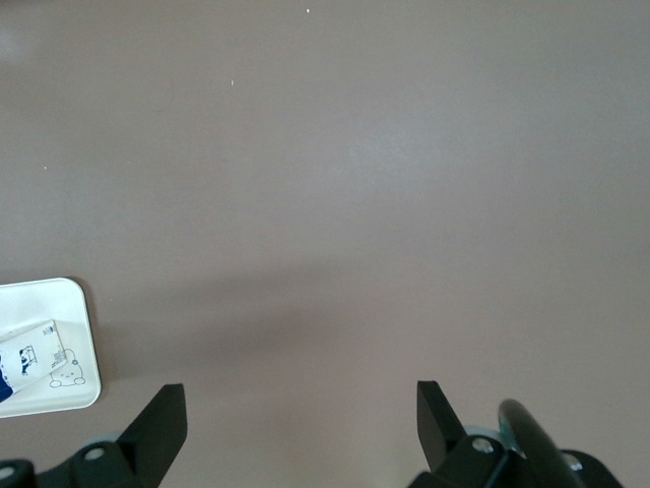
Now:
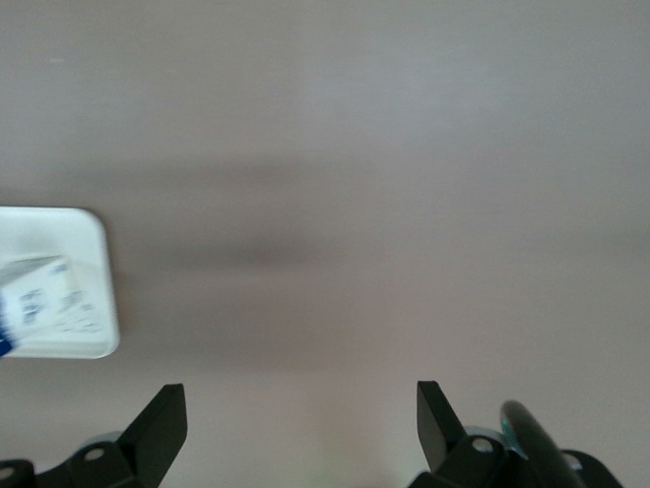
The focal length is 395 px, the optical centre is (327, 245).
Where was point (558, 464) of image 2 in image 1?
on the gripper
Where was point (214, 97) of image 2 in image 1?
[164, 178]
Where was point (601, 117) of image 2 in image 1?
[456, 151]
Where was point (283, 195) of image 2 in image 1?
[225, 245]
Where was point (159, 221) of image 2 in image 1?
[129, 279]
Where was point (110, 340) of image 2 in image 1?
[92, 390]
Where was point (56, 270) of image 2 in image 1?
[46, 331]
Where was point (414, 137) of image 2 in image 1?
[318, 186]
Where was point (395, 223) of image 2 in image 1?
[316, 254]
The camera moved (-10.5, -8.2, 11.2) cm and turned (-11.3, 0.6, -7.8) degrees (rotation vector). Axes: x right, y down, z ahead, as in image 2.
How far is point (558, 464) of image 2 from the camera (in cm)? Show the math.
In image 1: it moves with the camera, so can't triangulate
Depth by eye ≈ 9.4 cm
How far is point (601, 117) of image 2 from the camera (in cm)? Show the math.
In image 1: (456, 151)
Lens distortion: small
With the camera's turn undone = (456, 151) rotated by (11.3, -0.6, 7.8) degrees = (477, 84)
Disparity in x = 477 − 601 = -124 px
Pixels from centre = 477 − 327 = 150 px
Depth = (focal length × move right − pixels from centre × move ahead) / disparity = (395 × (-10.5) − 150 × 11.2) / (-124) = (-4147.5 − 1680) / (-124) = -5827.5 / (-124) = 47.0 cm
